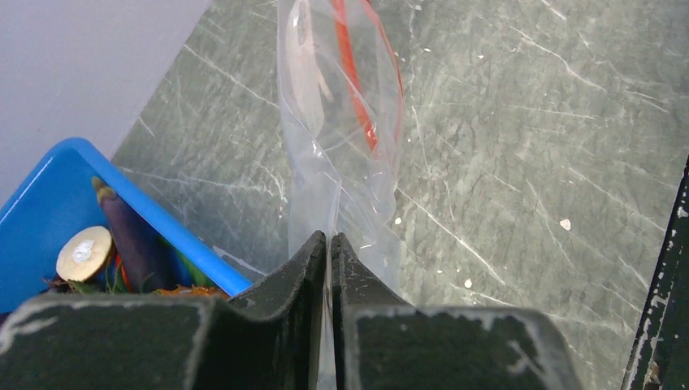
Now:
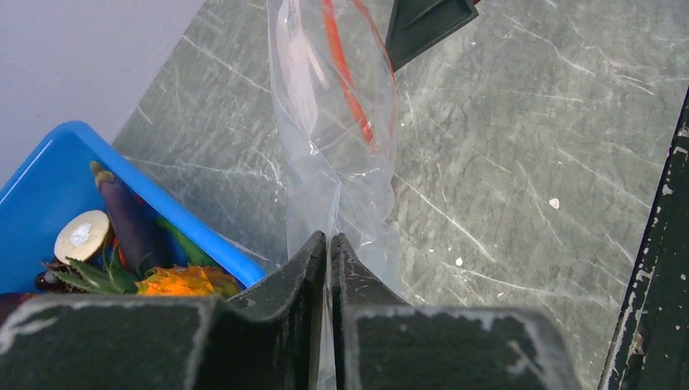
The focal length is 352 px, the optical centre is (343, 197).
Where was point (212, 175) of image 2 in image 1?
[215, 189]
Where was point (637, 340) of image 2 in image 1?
[652, 368]
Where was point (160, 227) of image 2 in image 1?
[163, 244]
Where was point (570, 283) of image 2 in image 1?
[583, 307]
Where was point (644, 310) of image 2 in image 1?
[660, 338]
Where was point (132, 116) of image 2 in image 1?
[133, 128]
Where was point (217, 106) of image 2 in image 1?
[219, 119]
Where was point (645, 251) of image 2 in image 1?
[660, 276]
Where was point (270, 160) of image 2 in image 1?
[275, 175]
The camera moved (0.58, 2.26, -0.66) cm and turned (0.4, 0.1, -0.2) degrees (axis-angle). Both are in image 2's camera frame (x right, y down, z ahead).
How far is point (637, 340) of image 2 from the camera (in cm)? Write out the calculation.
Match in image 1: (652, 368)
Lens distortion: small
Corrected for the turn = (652, 368) rotated by (-0.4, -0.1, 0.2) degrees = (651, 372)
Shift in y = 372 - 340 = 32 px
Pixels from centre = 372 - 197 = 175 px
Depth = (focal length · move down - pixels from centre · move ahead) / shift = (352 · 2.26 - 175 · (-0.66)) / 32 = (795.52 - (-115.5)) / 32 = 911.02 / 32 = 28.5 cm
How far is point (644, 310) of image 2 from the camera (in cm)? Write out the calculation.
Match in image 1: (660, 338)
Lens distortion: small
Corrected for the turn = (660, 338) rotated by (-0.4, -0.1, 0.2) degrees = (659, 342)
Shift in y = 342 - 310 = 32 px
Pixels from centre = 342 - 197 = 145 px
Depth = (focal length · move down - pixels from centre · move ahead) / shift = (352 · 2.26 - 145 · (-0.66)) / 32 = (795.52 - (-95.7)) / 32 = 891.22 / 32 = 27.9 cm
